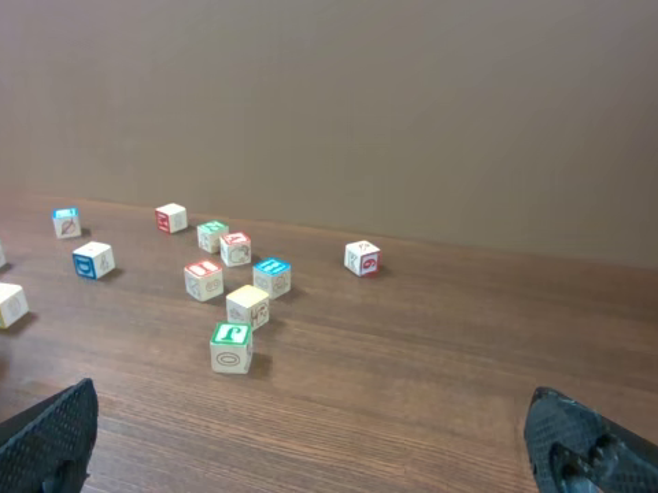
From the camera's view, which way should the yellow-faced cube located at <2, 301> not be slid if it is meant to get closer to the red-faced cube located at <361, 252> sideways: left or right?
Options: right | left
Answer: left
If the photo is rotated 180 degrees, on which side of the yellow-faced cube located at <2, 301> does the red-faced cube located at <361, 252> appear, right or left?
Options: left | right
Answer: left
